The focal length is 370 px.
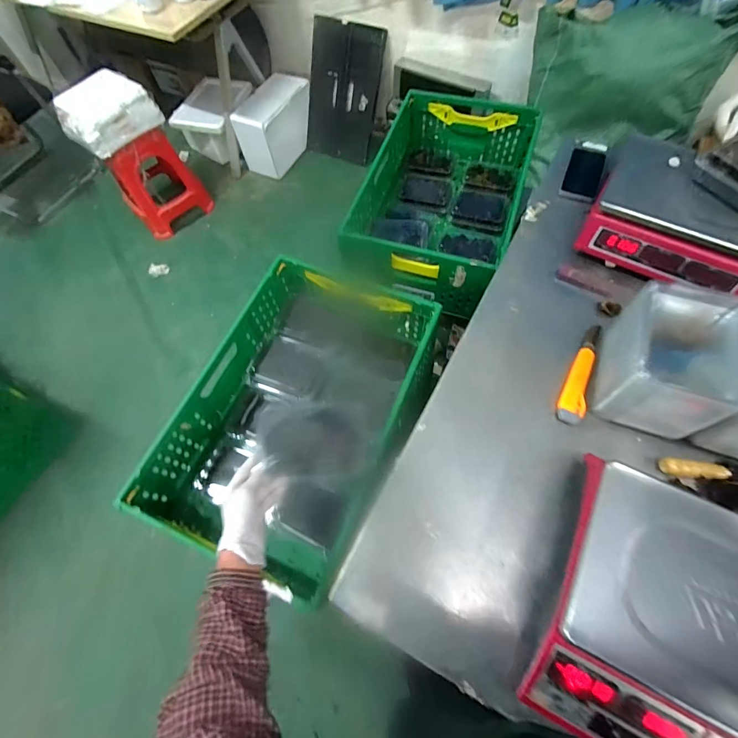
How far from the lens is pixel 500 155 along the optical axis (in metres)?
1.239

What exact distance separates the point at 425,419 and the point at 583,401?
25.9 cm

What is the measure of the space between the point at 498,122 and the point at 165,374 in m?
1.543

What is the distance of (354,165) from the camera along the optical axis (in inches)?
86.07

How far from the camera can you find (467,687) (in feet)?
1.583

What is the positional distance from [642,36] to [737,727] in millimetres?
2039

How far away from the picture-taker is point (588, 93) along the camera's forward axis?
4.830ft

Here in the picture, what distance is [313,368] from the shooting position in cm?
86.4

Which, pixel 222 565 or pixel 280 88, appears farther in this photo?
pixel 280 88

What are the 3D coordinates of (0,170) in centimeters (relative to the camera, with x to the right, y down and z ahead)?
(-166.8, -89.9, 169.2)

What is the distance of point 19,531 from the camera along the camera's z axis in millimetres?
1274

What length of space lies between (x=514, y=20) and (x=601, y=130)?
2.164 ft

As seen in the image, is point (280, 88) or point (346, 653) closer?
point (346, 653)

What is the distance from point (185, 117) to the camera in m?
2.109

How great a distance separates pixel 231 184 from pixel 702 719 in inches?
97.65

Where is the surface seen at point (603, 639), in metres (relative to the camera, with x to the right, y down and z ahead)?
(0.260, 0.299, 0.413)

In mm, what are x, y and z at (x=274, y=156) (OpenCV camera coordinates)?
(-508, -1143, 2011)

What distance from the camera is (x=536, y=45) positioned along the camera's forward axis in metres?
1.579

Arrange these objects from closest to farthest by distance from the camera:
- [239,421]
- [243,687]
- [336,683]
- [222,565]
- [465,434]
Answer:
1. [243,687]
2. [222,565]
3. [465,434]
4. [239,421]
5. [336,683]

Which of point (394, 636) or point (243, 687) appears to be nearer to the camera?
point (243, 687)

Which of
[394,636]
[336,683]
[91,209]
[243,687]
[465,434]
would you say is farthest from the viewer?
[91,209]

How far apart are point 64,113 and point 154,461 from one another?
163.3 cm

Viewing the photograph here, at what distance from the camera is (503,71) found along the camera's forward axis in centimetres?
184.4
